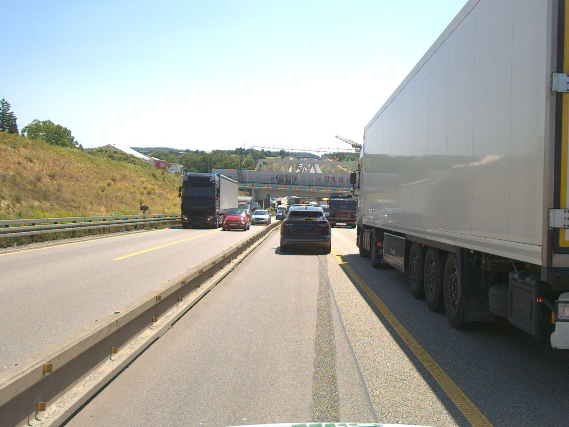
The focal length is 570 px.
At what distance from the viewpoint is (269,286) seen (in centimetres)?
1153

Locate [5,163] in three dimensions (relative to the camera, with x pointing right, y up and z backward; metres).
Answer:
(-17.63, 3.04, -37.03)

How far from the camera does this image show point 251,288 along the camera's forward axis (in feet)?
36.9

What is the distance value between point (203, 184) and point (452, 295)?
1390 inches

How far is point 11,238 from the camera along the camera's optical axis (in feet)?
66.6

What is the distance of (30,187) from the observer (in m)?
35.4

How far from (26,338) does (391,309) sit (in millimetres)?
5179

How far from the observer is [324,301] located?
9649mm

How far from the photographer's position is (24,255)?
58.7 ft

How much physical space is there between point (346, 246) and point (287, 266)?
9.34 meters

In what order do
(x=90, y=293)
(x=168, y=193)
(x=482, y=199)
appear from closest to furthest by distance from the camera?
(x=482, y=199) < (x=90, y=293) < (x=168, y=193)

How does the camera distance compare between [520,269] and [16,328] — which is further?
[16,328]

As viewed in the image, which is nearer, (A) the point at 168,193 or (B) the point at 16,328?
(B) the point at 16,328

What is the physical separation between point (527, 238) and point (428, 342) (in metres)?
2.15

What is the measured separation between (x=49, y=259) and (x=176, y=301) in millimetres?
10185

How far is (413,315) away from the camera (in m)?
8.50

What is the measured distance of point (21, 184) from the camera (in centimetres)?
3445

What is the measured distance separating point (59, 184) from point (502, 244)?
40186mm

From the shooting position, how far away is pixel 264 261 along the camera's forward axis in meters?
16.7

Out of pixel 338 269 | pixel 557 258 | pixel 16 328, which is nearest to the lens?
pixel 557 258

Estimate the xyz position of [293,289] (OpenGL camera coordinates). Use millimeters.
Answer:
(180, -1398, -11064)

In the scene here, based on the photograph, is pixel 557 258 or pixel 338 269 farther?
pixel 338 269

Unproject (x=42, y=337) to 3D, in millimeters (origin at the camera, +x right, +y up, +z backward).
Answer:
(-2837, -1386, -6859)
